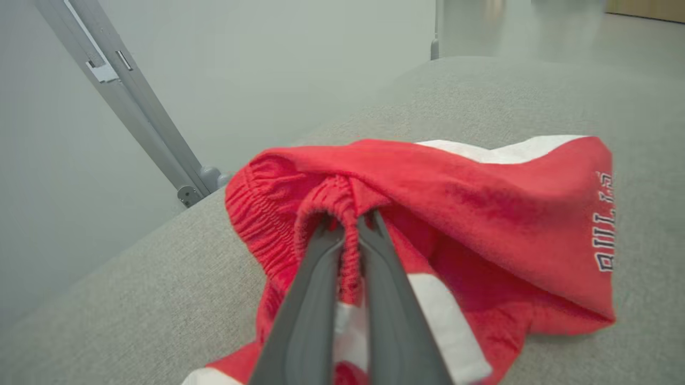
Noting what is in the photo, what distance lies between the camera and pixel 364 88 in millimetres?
830

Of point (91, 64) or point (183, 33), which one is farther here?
point (183, 33)

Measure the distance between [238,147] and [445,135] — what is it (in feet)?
1.588

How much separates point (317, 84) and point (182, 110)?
344mm

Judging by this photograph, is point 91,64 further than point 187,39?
No

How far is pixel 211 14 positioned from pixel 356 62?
0.411 m

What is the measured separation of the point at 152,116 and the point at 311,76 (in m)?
0.382

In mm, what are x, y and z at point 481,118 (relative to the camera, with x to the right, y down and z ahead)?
(184, -85, 345)

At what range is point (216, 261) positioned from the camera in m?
0.228

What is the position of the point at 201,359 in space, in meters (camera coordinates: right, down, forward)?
(-0.093, 0.116, 0.164)

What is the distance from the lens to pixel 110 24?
401 millimetres

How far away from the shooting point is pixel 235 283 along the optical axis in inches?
8.06

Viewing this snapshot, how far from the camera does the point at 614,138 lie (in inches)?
10.50

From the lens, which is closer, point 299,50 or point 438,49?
point 299,50

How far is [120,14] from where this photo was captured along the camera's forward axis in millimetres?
406

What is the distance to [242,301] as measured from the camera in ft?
0.627

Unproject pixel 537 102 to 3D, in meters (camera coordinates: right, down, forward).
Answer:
(0.267, -0.110, 0.354)

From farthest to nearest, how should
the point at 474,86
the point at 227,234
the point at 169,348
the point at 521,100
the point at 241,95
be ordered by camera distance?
the point at 241,95 → the point at 474,86 → the point at 521,100 → the point at 227,234 → the point at 169,348

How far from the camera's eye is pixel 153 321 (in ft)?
0.634

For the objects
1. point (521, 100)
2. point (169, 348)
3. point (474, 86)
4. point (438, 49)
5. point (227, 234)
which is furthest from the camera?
point (438, 49)

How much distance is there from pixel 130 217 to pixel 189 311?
0.439 metres

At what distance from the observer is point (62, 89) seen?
38.1cm

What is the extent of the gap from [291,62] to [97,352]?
2.074ft
